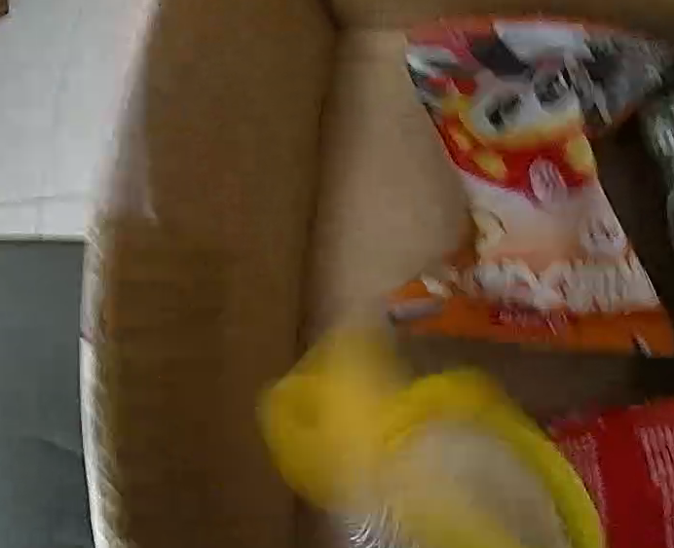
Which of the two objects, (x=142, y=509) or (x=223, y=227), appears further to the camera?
(x=223, y=227)

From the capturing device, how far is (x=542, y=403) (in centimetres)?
17.7

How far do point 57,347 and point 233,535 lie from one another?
17.0cm

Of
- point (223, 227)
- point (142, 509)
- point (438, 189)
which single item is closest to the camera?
point (142, 509)

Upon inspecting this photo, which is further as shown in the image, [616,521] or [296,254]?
[296,254]

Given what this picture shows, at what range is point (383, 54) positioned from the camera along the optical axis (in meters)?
0.214

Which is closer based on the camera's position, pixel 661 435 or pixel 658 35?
pixel 661 435

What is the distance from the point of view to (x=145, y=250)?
12.8 cm

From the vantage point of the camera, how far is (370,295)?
20.2 cm

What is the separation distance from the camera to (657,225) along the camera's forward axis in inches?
6.77

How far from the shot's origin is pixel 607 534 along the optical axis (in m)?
0.147

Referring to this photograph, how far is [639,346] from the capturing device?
0.471 feet

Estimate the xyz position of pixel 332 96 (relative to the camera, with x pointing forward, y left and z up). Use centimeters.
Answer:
(21.7, 0.4, 6.7)

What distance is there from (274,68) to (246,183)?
0.040 meters

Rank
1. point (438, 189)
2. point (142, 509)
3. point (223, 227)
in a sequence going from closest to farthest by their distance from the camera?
point (142, 509) < point (223, 227) < point (438, 189)

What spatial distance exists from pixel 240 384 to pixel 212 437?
2.0cm

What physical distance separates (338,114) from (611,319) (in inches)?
4.85

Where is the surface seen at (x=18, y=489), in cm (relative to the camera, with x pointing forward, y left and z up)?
(25.3, 16.5, -9.3)

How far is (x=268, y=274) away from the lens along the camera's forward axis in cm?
18.2

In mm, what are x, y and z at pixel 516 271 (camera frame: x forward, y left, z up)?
(159, -49, 1)

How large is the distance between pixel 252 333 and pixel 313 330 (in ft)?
0.121

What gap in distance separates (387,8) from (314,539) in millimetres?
191

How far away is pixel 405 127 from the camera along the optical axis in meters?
0.206
